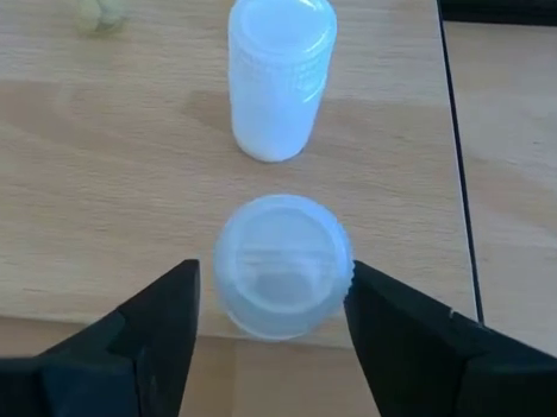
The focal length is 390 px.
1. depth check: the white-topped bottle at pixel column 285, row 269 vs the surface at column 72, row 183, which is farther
the surface at column 72, row 183
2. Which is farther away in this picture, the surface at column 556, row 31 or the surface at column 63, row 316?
the surface at column 556, row 31
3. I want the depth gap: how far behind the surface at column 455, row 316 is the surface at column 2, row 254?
around 68 mm
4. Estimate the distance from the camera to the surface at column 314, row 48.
around 108 mm
